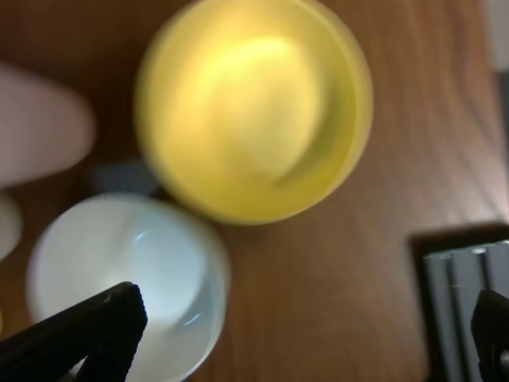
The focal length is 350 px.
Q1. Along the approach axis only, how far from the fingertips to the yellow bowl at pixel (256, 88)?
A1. Approx. 5.8 inches.

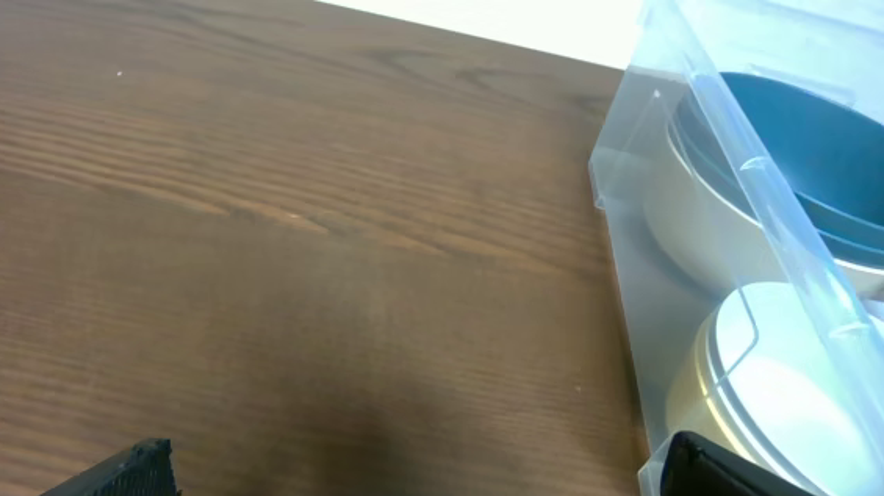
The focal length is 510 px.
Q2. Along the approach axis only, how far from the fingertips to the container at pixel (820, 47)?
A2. Approx. 12.9 inches.

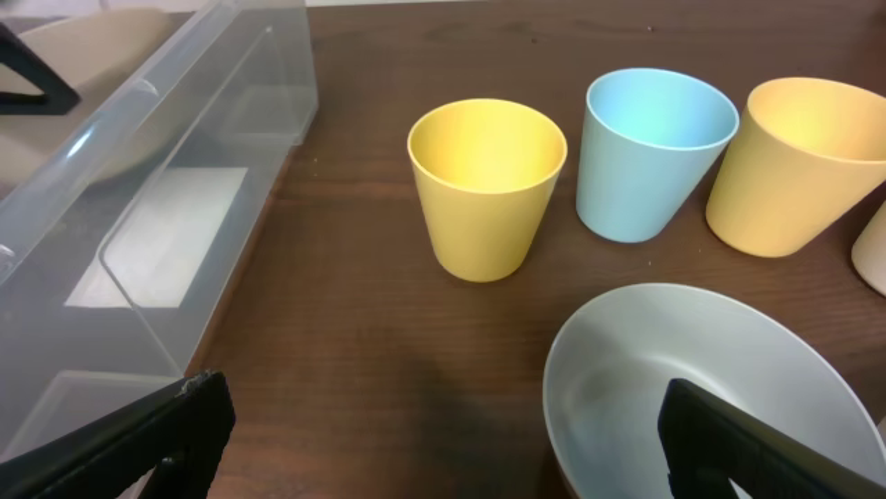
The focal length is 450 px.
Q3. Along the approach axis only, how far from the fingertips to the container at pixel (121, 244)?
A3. Approx. 3.1 inches.

